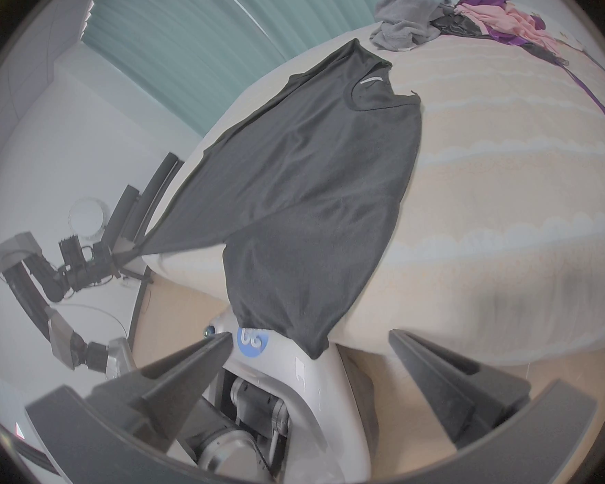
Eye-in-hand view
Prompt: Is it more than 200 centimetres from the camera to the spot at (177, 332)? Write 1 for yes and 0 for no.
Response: 0

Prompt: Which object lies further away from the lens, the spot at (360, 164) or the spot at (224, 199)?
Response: The spot at (224, 199)

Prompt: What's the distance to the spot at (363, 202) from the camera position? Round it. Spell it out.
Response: Thirteen centimetres

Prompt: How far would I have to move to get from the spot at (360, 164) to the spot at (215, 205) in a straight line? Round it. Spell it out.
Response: Twenty-four centimetres

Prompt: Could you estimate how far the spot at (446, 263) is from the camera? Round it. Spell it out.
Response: Nine centimetres

